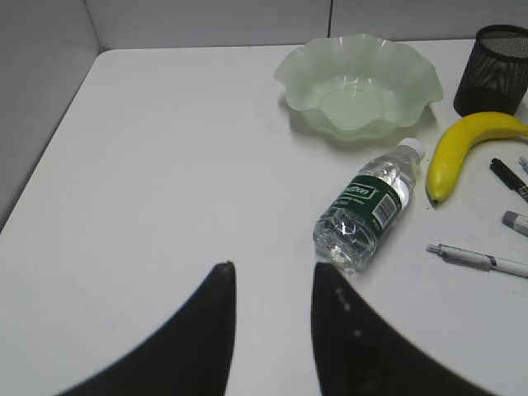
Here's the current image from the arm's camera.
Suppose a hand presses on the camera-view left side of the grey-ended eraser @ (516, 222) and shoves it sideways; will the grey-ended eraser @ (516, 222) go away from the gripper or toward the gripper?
away from the gripper

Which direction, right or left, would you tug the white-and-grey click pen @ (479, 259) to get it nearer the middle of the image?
left

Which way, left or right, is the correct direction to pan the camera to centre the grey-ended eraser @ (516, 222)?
right

